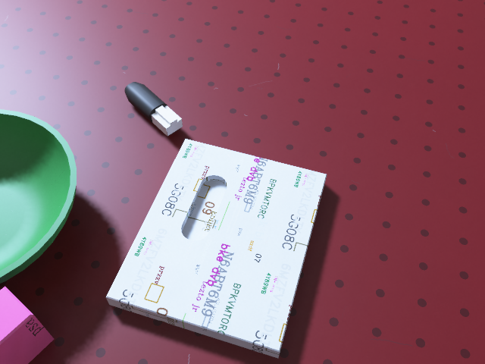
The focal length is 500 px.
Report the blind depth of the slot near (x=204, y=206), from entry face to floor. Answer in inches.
0.2 in
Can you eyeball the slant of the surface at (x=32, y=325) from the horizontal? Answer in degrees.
90 degrees
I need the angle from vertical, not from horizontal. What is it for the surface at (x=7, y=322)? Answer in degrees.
90 degrees
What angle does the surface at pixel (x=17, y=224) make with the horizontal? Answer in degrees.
0 degrees
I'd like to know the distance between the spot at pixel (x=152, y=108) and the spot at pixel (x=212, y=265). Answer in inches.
4.3 in
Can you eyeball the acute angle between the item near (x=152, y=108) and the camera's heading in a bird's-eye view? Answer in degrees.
44 degrees
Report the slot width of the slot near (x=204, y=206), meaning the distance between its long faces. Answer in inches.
0.6 in
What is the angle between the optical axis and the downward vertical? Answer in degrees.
36 degrees
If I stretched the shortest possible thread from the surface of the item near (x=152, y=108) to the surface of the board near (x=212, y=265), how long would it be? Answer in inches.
0.5 in
